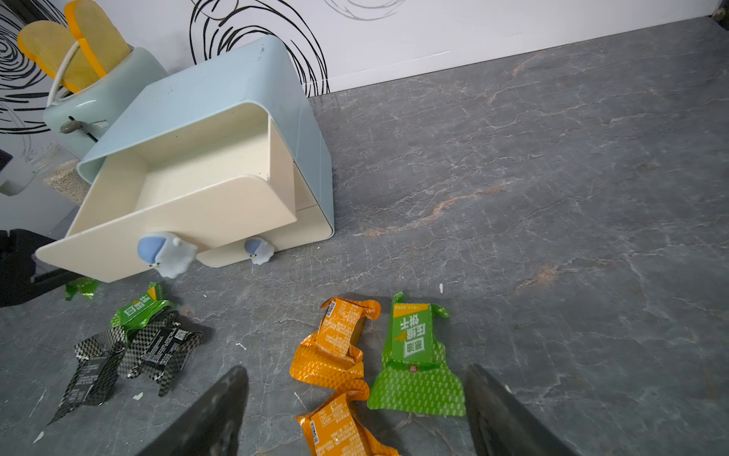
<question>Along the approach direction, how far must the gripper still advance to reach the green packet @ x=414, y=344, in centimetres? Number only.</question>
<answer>7.8</answer>
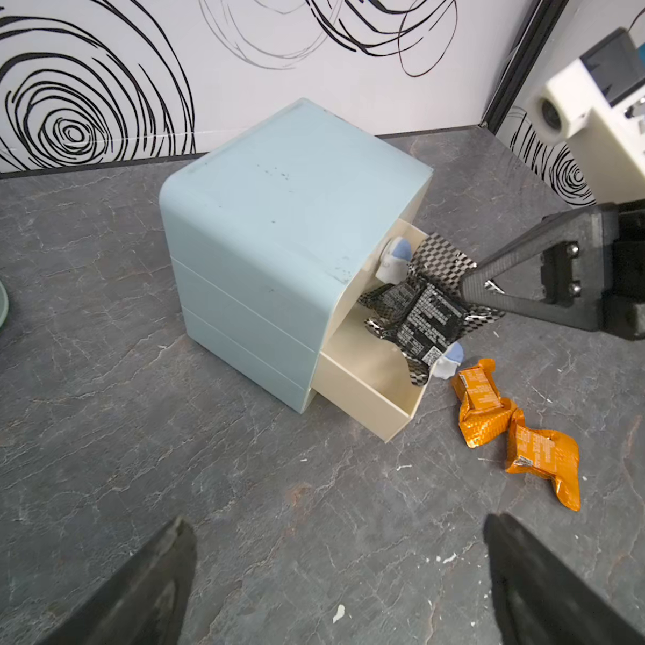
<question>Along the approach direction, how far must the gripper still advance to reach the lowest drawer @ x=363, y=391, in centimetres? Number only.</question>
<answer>14.0</answer>
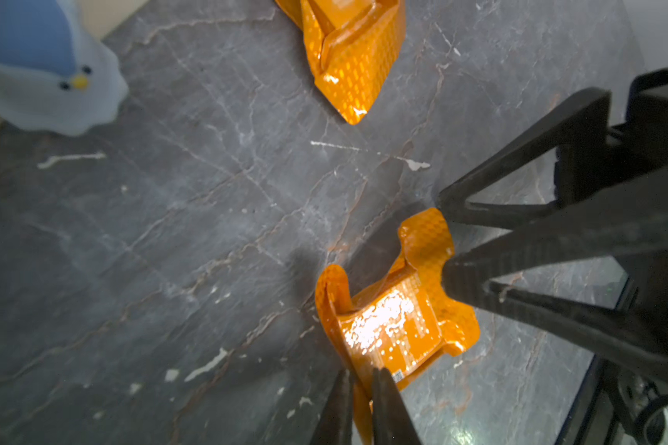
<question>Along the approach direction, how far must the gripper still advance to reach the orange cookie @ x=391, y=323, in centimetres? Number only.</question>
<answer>1.3</answer>
